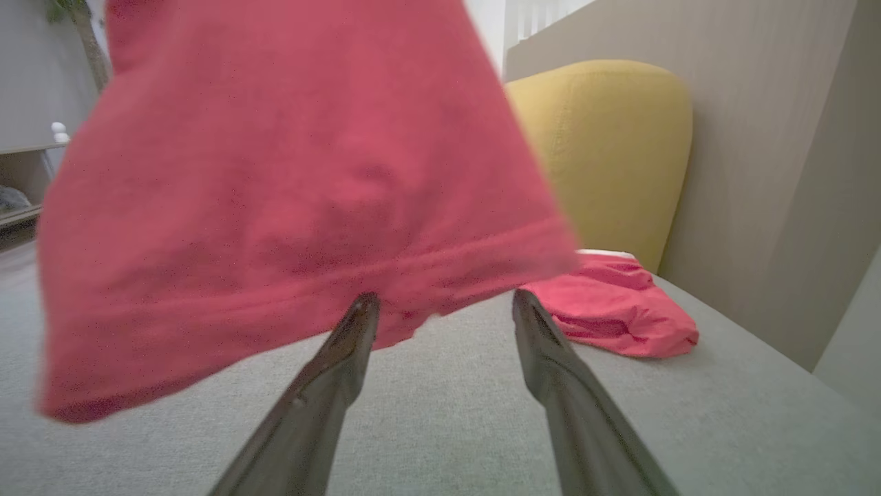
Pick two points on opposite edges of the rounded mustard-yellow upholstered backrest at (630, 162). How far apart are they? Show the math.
Physical span ~ 38.1 cm
Edge pixels: (582, 62), (667, 238)
Span in pixels = sqrt((667 - 582)**2 + (238 - 62)**2) = 195 px
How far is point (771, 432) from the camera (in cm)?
23.6
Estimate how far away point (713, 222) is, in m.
0.610
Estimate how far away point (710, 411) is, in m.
0.251
